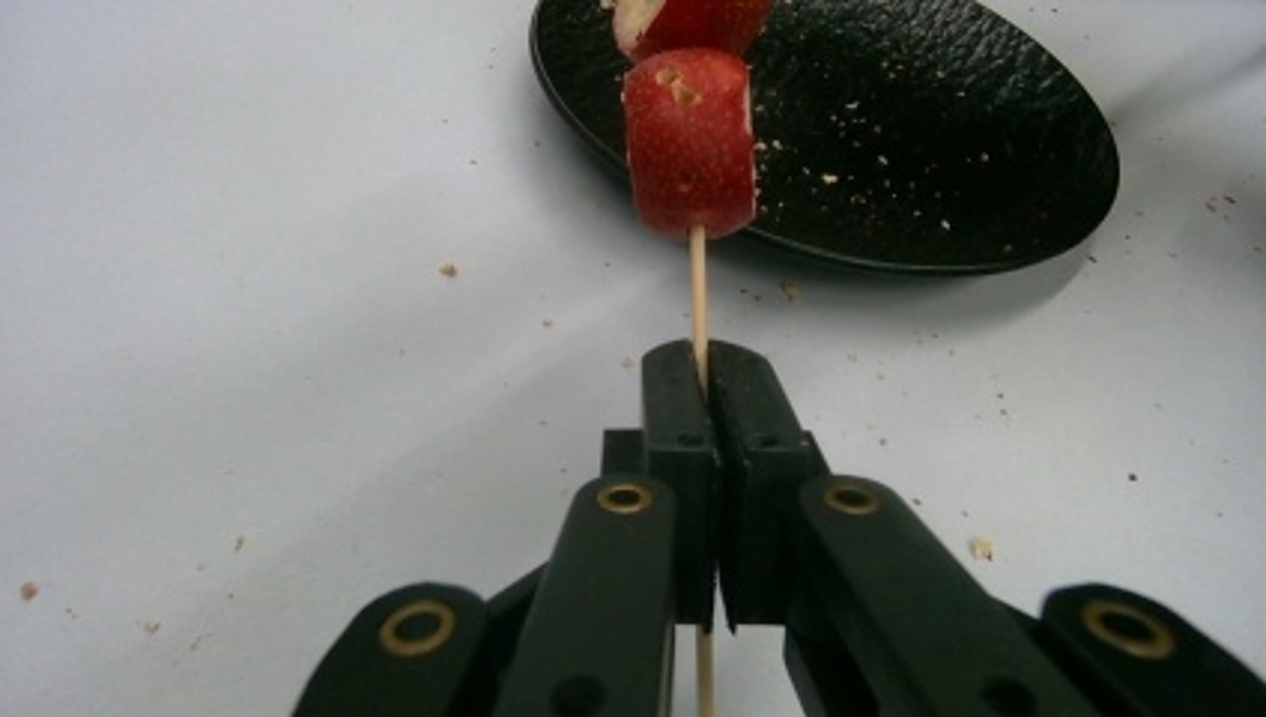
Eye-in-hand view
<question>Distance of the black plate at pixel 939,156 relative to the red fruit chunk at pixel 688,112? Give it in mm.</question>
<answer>Straight-line distance, the red fruit chunk at pixel 688,112 to the black plate at pixel 939,156: 169 millimetres.</answer>
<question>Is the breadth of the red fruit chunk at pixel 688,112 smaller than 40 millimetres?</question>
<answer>Yes.</answer>
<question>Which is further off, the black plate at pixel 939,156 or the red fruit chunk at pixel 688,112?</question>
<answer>Out of the black plate at pixel 939,156 and the red fruit chunk at pixel 688,112, the one further from the camera is the black plate.</answer>
